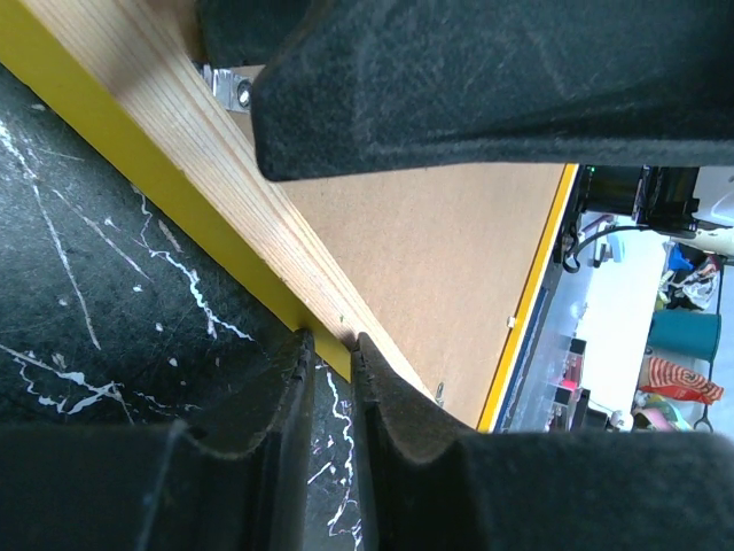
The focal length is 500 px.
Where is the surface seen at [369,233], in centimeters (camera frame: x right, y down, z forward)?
(0.1, -1.4, 16.8)

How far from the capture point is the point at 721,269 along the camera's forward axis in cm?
269.1

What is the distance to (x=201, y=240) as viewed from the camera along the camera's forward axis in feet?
0.36

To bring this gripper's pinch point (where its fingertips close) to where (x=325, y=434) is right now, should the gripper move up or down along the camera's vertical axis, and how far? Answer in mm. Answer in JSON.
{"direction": "down", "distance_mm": 41}

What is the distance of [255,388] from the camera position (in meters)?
0.10

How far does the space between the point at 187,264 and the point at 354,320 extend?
2.12 inches

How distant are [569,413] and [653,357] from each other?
1.73 m

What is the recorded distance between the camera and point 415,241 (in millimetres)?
203

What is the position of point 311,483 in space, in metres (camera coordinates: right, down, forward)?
(-0.021, 0.079, 0.186)

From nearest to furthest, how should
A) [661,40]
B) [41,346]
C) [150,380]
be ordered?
[661,40] < [41,346] < [150,380]

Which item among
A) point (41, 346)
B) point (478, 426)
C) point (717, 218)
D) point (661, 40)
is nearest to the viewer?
point (661, 40)

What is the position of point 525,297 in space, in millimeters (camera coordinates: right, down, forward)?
(123, 17, 392)

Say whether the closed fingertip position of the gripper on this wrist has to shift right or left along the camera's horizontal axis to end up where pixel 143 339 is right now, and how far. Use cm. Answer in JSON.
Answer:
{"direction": "left", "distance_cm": 3.7}

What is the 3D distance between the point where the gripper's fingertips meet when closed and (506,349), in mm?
260

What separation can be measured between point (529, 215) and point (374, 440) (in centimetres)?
31.5

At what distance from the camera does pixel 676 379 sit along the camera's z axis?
7.926 ft

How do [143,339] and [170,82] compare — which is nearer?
[170,82]

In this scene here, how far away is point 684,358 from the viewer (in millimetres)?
2464

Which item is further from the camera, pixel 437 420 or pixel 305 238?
pixel 305 238

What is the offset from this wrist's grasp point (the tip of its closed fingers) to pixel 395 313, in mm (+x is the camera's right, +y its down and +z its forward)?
(23, -4, 51)

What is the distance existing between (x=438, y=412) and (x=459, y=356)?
0.21m

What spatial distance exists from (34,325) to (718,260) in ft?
10.56

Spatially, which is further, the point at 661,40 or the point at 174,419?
the point at 174,419

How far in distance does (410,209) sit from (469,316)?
11.6 cm

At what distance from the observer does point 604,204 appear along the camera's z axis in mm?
594

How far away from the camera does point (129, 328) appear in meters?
0.10

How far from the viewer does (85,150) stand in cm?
8.5
